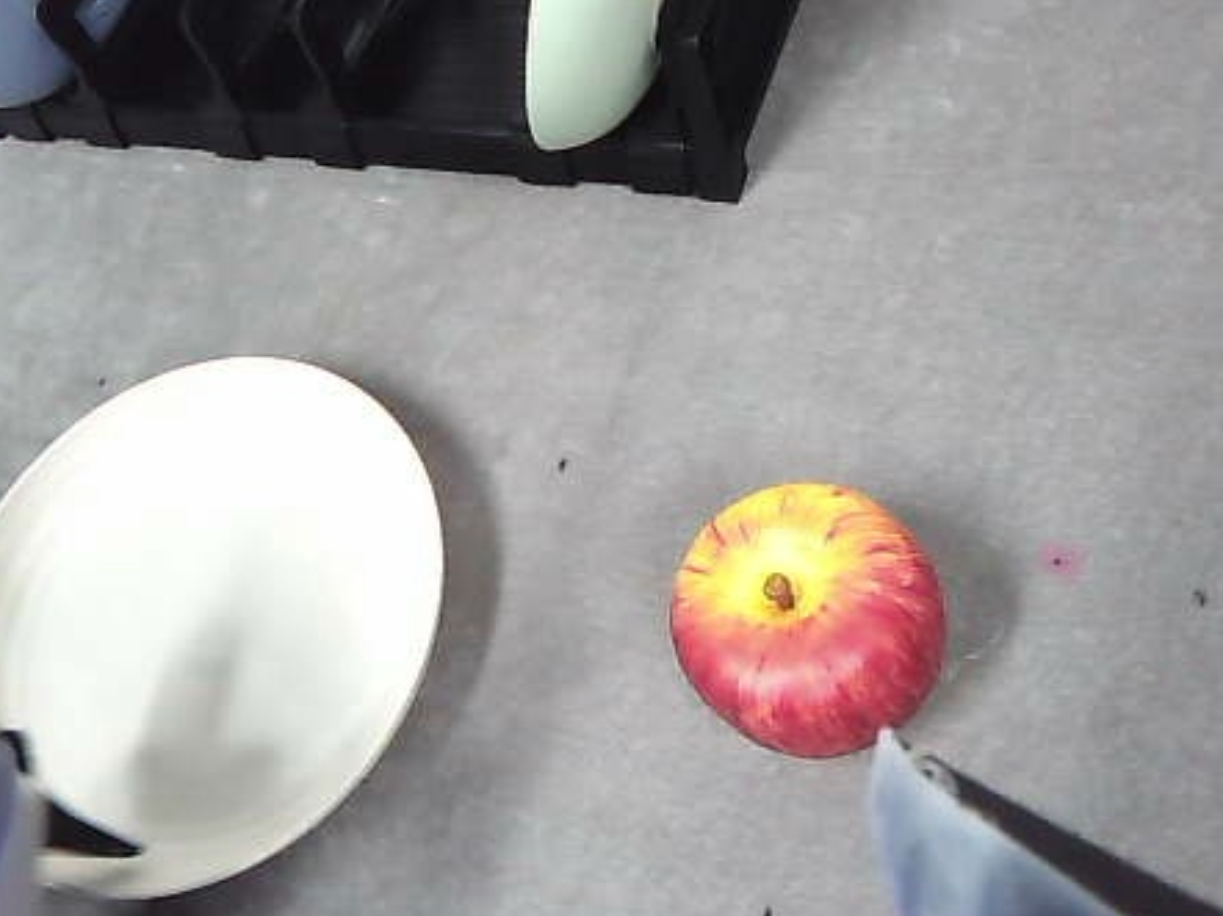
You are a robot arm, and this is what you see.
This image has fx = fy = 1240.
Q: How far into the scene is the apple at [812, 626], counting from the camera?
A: Estimated at 31.7 cm.
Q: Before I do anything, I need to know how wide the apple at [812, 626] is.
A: 7.2 cm wide.
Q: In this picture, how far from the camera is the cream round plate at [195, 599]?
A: Around 46.6 cm.
